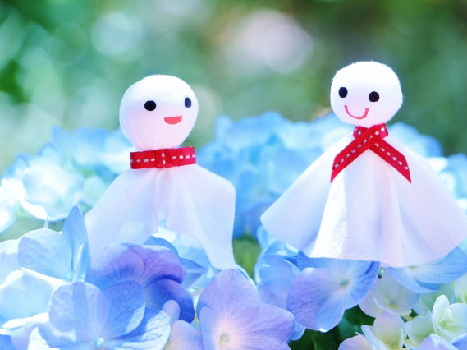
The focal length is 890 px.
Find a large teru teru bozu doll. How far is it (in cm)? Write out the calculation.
Location: (369, 186)
Edge pixels: (348, 66), (384, 265)
Apparent span = sqrt((384 - 348)**2 + (265 - 66)**2) = 202 px
Physical span ~ 8.1 cm
Distance = focal length * physical span / apparent span = 890 * 8.1 / 202 = 35.7 cm
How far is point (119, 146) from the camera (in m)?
0.48
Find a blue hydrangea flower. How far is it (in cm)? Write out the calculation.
Location: (146, 275)
Edge pixels: (96, 253), (191, 298)
Apparent span = sqrt((191 - 96)**2 + (298 - 253)**2) = 105 px
Physical span ~ 3.9 cm
Distance = focal length * physical span / apparent span = 890 * 3.9 / 105 = 33.1 cm
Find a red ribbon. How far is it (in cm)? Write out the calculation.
Location: (373, 145)
Edge pixels: (337, 154), (404, 156)
Apparent span = sqrt((404 - 337)**2 + (156 - 154)**2) = 67 px
Physical span ~ 2.7 cm
Distance = focal length * physical span / apparent span = 890 * 2.7 / 67 = 35.9 cm
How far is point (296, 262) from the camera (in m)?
0.37
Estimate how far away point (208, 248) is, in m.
0.36
